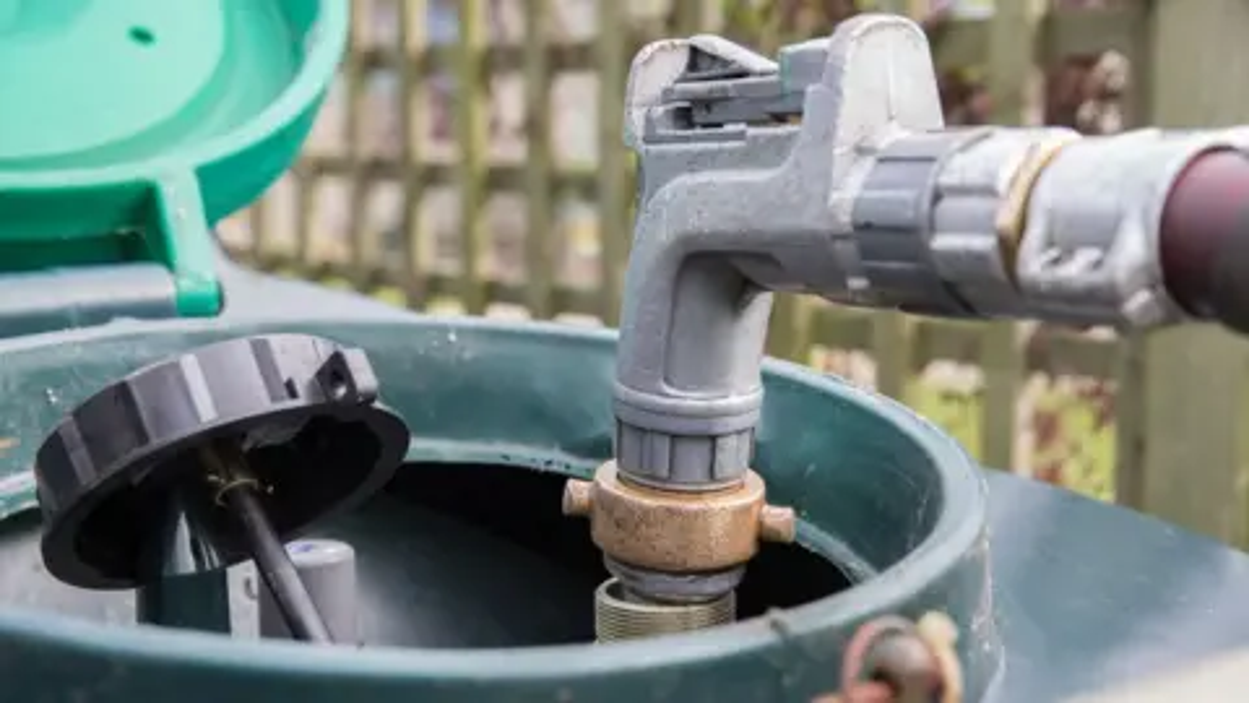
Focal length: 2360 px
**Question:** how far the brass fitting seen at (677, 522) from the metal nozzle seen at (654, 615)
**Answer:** ~0.044m

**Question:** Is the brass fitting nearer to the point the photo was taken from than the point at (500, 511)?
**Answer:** yes

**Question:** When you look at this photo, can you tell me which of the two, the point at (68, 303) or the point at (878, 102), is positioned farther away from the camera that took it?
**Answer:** the point at (68, 303)

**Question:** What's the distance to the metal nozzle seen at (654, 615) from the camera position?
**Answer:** ~1.003m

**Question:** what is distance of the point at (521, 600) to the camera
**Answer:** ~1.266m

